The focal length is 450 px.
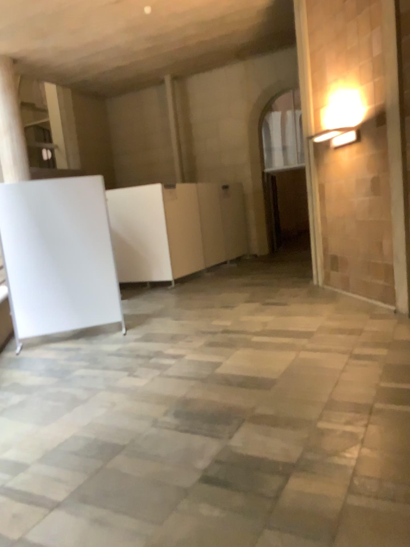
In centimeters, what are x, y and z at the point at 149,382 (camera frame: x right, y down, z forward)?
(-48, 95, 382)

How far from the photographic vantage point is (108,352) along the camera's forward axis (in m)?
4.76

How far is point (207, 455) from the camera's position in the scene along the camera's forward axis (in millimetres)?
2625

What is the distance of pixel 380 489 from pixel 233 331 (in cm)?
285

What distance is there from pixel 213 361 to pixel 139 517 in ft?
6.83

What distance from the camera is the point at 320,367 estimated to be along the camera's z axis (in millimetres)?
3781

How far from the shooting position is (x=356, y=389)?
10.8ft

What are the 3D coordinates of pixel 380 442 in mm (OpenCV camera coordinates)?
(1004, 981, 2570)

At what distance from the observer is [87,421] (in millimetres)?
3225

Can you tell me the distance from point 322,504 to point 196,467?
0.72m

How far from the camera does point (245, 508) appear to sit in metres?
2.14

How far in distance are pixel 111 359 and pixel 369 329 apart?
2.66 meters

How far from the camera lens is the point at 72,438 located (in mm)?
2994

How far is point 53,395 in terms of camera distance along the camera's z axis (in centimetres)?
377

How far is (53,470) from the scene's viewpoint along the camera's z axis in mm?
2635

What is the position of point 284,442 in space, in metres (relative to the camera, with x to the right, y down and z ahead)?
(0.47, 1.03, 2.69)
